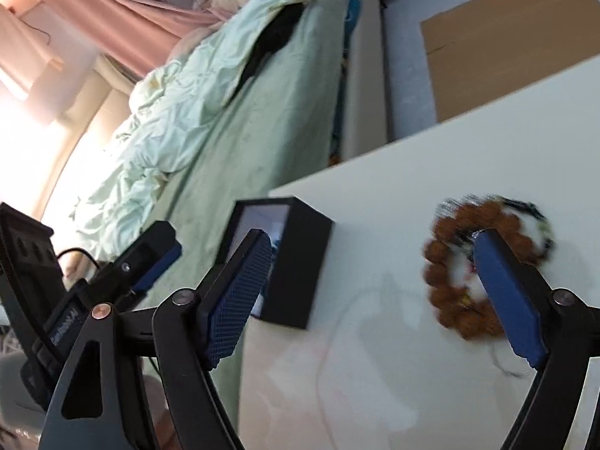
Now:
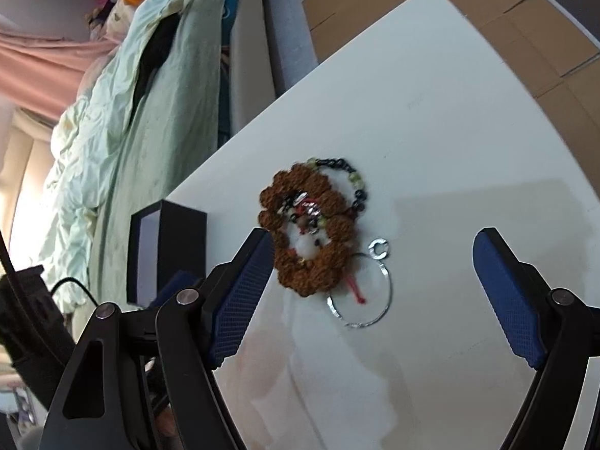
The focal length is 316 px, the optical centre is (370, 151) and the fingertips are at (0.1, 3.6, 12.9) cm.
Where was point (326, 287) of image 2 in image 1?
[501, 334]
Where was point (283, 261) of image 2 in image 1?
[445, 299]
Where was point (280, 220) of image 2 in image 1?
[448, 252]
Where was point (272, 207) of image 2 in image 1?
[445, 238]
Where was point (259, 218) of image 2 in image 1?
[428, 247]
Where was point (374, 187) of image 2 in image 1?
[562, 239]
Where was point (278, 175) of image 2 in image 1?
[463, 207]
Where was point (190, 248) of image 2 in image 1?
[309, 254]
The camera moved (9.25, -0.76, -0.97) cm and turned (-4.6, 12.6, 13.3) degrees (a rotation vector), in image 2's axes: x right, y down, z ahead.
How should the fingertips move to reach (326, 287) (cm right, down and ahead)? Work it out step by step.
In image 1: (501, 334)
Lens distortion: too large to triangulate
Estimated depth ≈ 18.7 cm
Right of the camera ≈ -2.8 cm
Down from the camera ≈ 8.7 cm
From the fingertips = (right, down, depth) - fingertips = (-2.8, 8.7, 18.7) - (0.1, 3.6, 12.9) = (-2.9, 5.1, 5.8) cm
Between the fingers? no
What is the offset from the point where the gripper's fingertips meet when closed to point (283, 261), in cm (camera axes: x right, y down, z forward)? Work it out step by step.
In image 1: (445, 299)
Lens distortion: too large to triangulate
Estimated depth ≈ 21.6 cm
Right of the camera ≈ -6.4 cm
Down from the camera ≈ 8.2 cm
From the fingertips = (right, down, depth) - fingertips = (-6.4, 8.2, 21.6) - (0.1, 3.6, 12.9) = (-6.5, 4.6, 8.7) cm
Between the fingers? no
